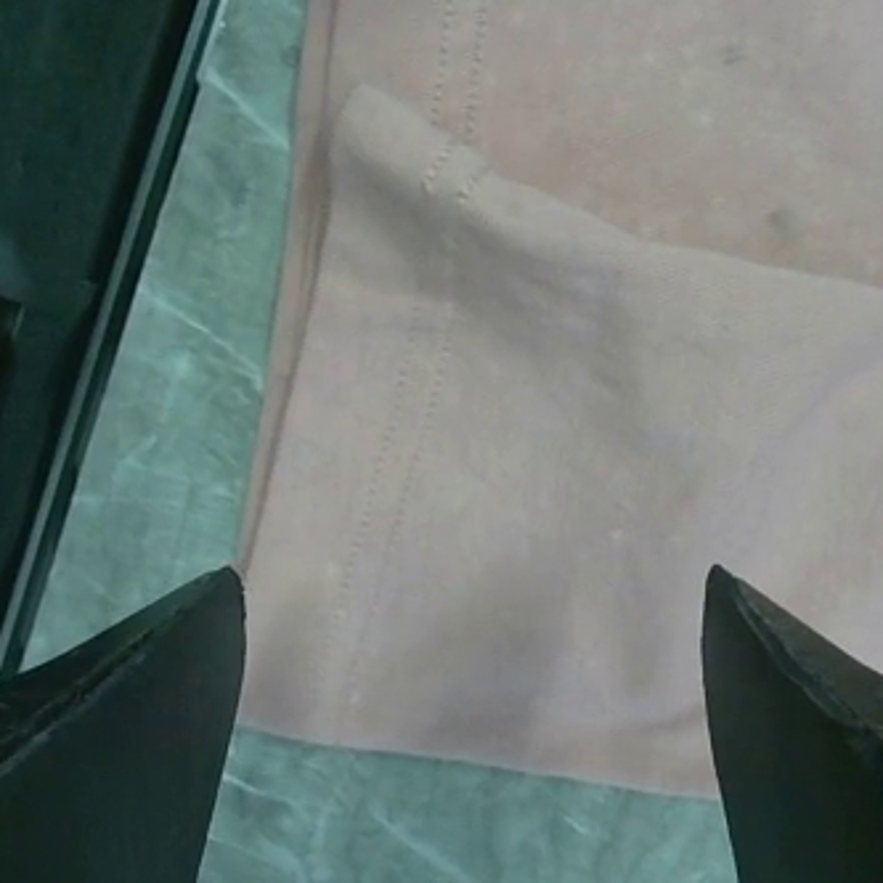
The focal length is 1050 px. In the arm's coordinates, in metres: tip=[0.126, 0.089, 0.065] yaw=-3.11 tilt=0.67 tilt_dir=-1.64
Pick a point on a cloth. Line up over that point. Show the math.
Cloth: at (828, 221)
Where the gripper would land: (458, 500)
Offset right in the picture ≈ 0.072 m
Offset up in the picture ≈ 0.054 m
Picture right, in the arm's axes = (cos(yaw), sin(yaw)) = (cos(-3.11), sin(-3.11)) = (-1.000, -0.032)
Picture up, in the arm's axes = (-sin(yaw), cos(yaw)) = (0.032, -1.000)
Move = offset right · picture right + offset up · picture up = 0.072 · (-1.000, -0.032) + 0.054 · (0.032, -1.000) = (-0.070, -0.056) m
Target = tip + move = (0.126, 0.089) + (-0.070, -0.056) = (0.056, 0.033) m
Distance to move = √((-0.070)² + (-0.056)²) = 0.090 m
Lined up before the move (within 0.02 m)? 0.090 ≥ 0.02, so no
